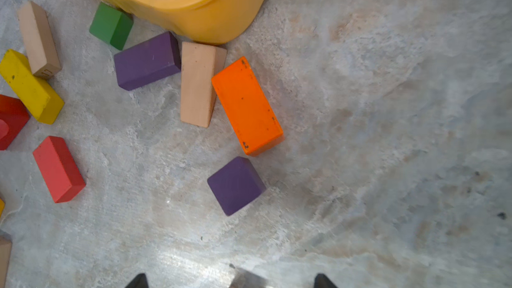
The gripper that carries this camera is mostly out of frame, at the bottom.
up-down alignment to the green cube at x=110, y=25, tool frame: up: 11.1 cm
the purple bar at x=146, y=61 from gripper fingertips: 17.9 cm
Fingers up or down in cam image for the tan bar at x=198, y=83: up
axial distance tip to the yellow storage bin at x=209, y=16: 10.3 cm
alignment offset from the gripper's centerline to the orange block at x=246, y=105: right: 0.6 cm, up: 5.7 cm
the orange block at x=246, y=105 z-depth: 14.8 cm
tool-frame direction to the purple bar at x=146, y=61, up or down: up
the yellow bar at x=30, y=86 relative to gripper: left: 22.5 cm, up: 5.9 cm, forward: 17.5 cm
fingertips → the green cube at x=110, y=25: 23.5 cm
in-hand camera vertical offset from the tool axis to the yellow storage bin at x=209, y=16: up: 10.9 cm
